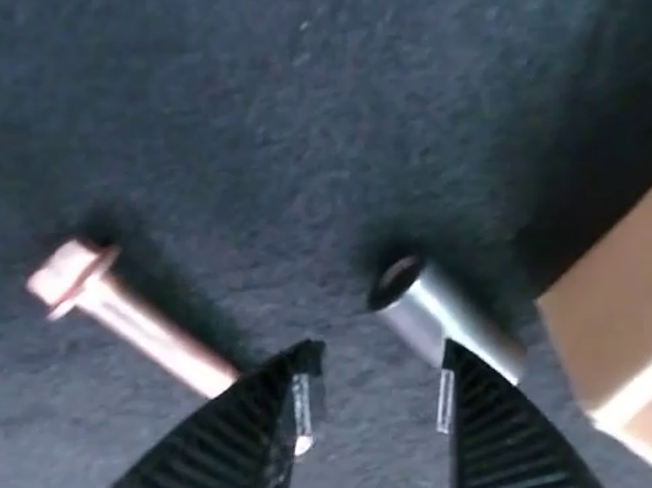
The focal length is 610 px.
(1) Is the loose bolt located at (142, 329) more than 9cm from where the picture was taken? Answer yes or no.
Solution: yes
